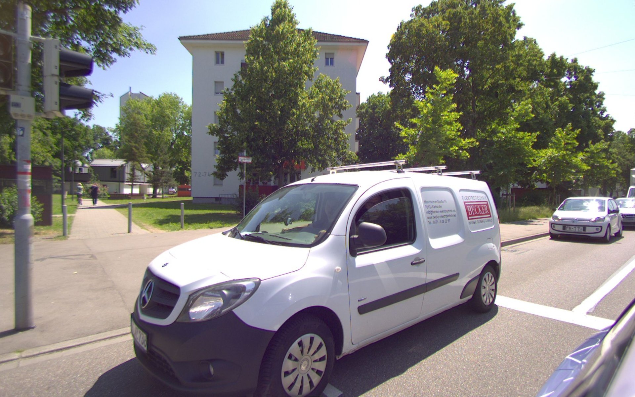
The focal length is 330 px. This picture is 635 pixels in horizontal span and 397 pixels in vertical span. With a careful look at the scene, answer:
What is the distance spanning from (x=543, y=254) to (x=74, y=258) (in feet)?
35.4

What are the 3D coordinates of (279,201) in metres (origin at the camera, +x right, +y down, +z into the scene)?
(-0.39, 0.08, 3.81)

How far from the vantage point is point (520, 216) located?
17495mm

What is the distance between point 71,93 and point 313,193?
2.84m

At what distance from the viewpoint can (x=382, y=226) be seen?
133 inches

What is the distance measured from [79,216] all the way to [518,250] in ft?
61.6

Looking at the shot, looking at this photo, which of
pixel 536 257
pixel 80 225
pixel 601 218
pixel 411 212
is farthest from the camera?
pixel 80 225

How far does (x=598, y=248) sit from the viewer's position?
9.17m

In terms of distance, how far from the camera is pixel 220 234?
354 centimetres

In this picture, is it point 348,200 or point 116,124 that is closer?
point 348,200

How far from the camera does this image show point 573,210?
37.6ft

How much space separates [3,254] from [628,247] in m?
15.7

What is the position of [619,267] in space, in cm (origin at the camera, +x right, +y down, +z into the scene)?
(642, 146, 688)

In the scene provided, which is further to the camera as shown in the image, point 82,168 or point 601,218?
point 82,168

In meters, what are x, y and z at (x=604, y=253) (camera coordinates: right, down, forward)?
(7.49, 1.47, 8.46)

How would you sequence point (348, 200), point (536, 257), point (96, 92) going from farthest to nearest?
point (536, 257) > point (96, 92) > point (348, 200)

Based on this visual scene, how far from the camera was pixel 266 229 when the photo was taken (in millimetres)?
3825

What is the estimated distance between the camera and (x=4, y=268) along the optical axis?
5628 millimetres

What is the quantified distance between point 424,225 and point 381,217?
0.46 meters

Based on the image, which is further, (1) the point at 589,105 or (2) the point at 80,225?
(1) the point at 589,105

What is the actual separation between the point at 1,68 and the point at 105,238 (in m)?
6.64

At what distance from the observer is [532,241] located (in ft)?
35.2

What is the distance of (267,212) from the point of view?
153 inches
